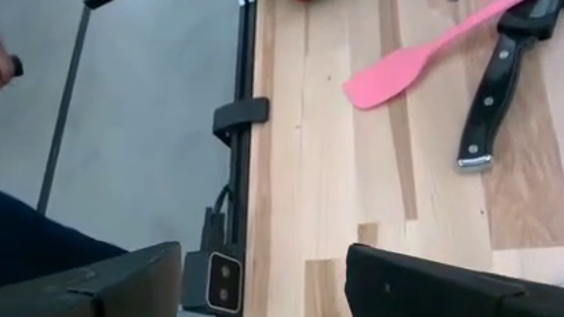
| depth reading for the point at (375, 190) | 0.36 m |
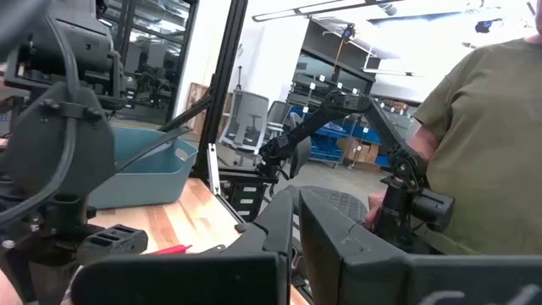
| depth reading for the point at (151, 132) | 0.66 m |
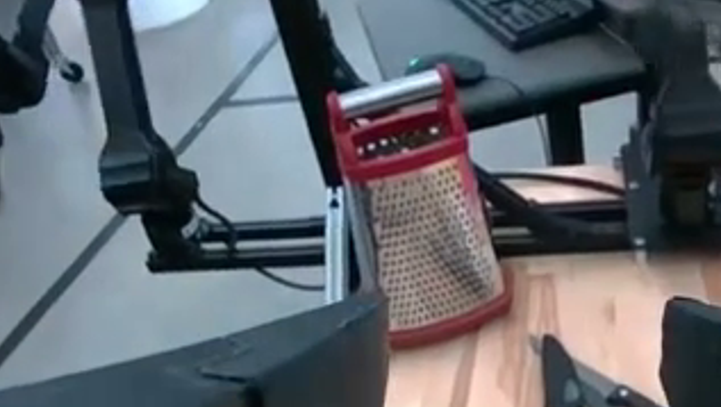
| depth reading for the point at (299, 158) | 3.03 m |
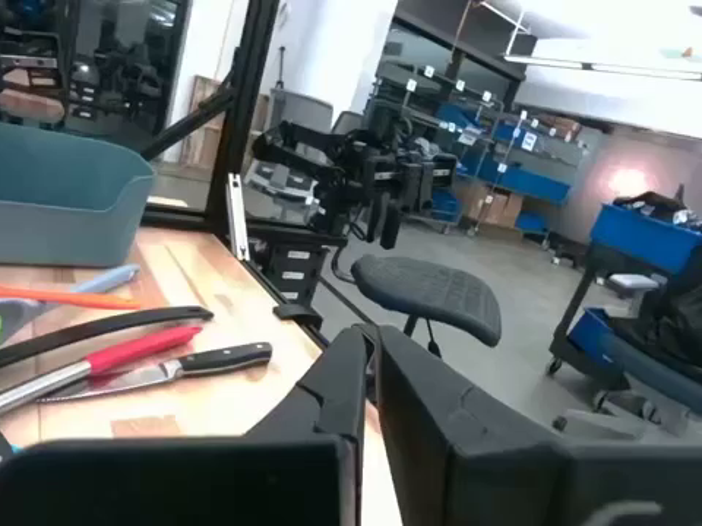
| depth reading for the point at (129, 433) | 0.32 m |
